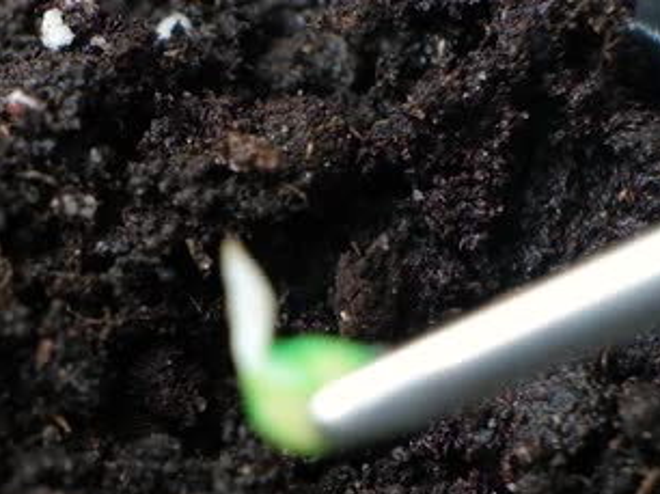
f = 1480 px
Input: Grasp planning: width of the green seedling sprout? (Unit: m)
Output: Approximately 0.006m.
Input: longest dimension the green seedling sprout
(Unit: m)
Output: Approximately 0.011m.
